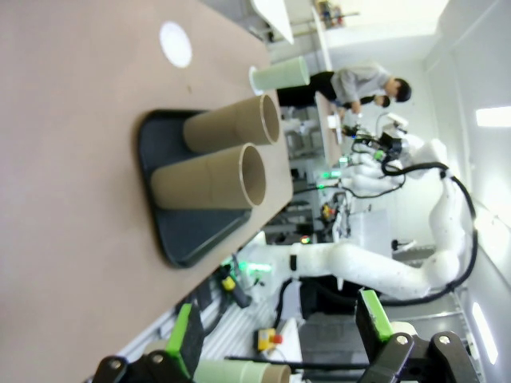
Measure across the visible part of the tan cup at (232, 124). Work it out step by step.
Real size: about 16.9 cm
Endpoints: (183, 131), (278, 118)
Size in the image = sqrt((278 - 183)^2 + (131 - 118)^2) = 96 px
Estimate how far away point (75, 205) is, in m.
0.297
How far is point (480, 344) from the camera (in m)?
2.594
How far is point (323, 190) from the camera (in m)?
2.228
